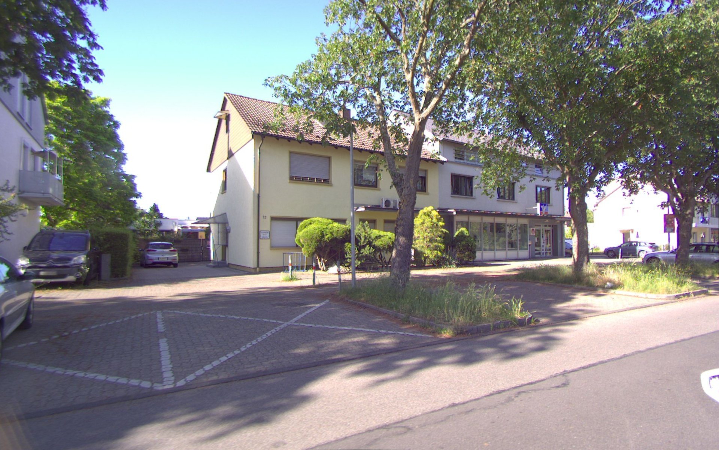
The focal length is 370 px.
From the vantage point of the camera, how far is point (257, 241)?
16471 mm

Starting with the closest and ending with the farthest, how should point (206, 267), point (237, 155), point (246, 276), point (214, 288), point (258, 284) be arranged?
1. point (214, 288)
2. point (258, 284)
3. point (246, 276)
4. point (206, 267)
5. point (237, 155)

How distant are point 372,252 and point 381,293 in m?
8.41

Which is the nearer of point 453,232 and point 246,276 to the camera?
point 246,276

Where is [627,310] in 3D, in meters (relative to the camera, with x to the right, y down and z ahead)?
(5.68, 1.70, 7.88)

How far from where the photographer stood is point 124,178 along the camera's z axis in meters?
27.5

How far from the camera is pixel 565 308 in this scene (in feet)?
27.1

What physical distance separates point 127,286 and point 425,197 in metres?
15.9

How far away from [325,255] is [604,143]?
11.6 meters

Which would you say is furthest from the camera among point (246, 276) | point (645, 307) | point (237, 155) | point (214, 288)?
point (237, 155)

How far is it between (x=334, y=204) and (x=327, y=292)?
361 inches

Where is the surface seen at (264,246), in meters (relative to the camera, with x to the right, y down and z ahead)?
(-4.43, 0.83, 16.67)

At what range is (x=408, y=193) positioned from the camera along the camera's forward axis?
912 centimetres

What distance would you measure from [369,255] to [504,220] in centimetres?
1320

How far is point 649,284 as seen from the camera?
10.2 meters

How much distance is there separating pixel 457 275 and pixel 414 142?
21.1 feet

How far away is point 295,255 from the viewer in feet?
57.4

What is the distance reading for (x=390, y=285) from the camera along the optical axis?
876cm

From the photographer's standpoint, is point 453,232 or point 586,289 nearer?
point 586,289

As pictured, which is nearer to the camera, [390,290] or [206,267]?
[390,290]

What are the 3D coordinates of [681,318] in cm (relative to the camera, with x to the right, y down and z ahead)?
(605, 166, 699)

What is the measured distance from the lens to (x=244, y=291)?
1023 cm

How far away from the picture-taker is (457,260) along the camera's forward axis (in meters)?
20.3
